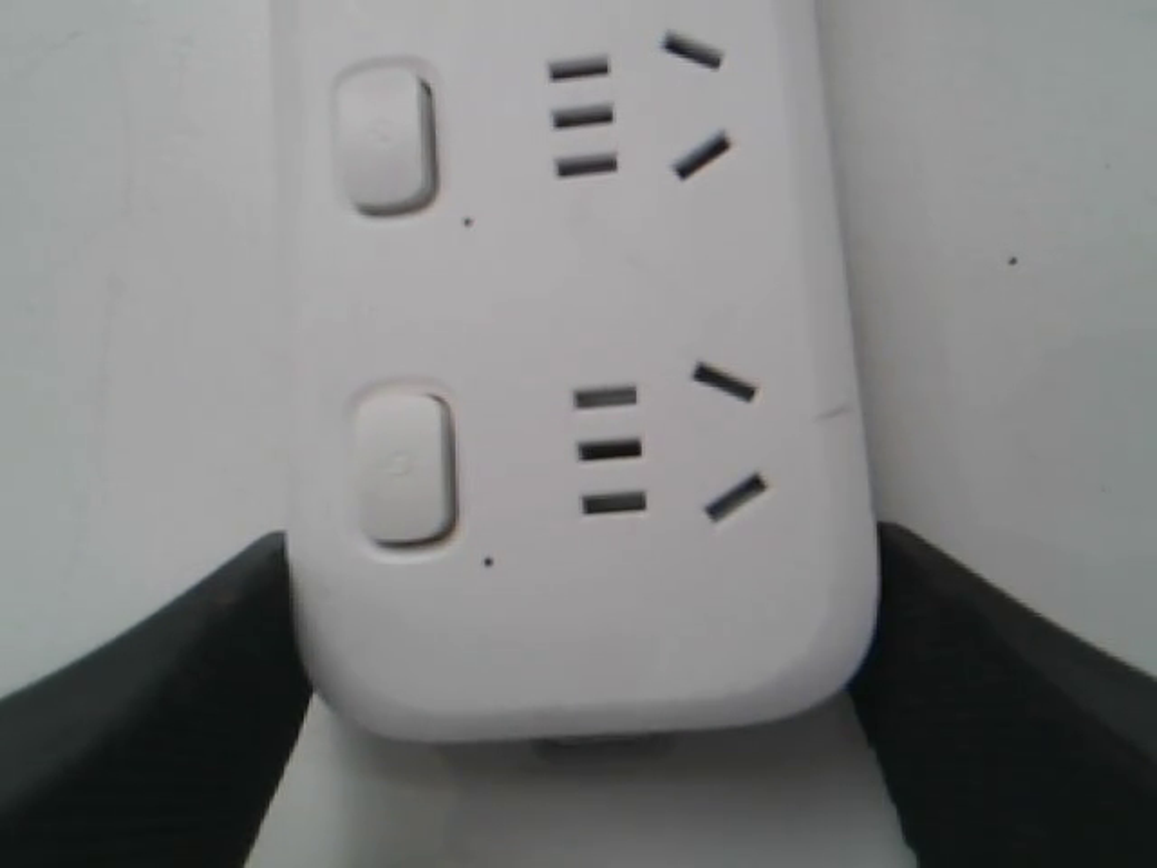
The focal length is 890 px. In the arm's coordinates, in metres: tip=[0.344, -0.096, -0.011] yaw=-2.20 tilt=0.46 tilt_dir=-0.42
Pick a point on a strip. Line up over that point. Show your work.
Strip: at (579, 326)
Where the gripper would land: (587, 631)
Error right in the picture ≈ 0.001 m
Error up in the picture ≈ 0.038 m
Picture right, in the arm's axes = (cos(yaw), sin(yaw)) = (cos(-2.20), sin(-2.20)) = (-0.589, -0.808)
Picture up, in the arm's axes = (-sin(yaw), cos(yaw)) = (0.808, -0.589)
Move = error right × picture right + error up × picture up = 0.001 × (-0.589, -0.808) + 0.038 × (0.808, -0.589) = (0.030, -0.023) m
Goal = tip + move = (0.344, -0.096) + (0.030, -0.023) = (0.374, -0.119) m
Length of the move = √(0.030² + (-0.023)²) = 0.038 m
Lined up before the move (within 0.02 m)? 0.038 ≥ 0.02, so no
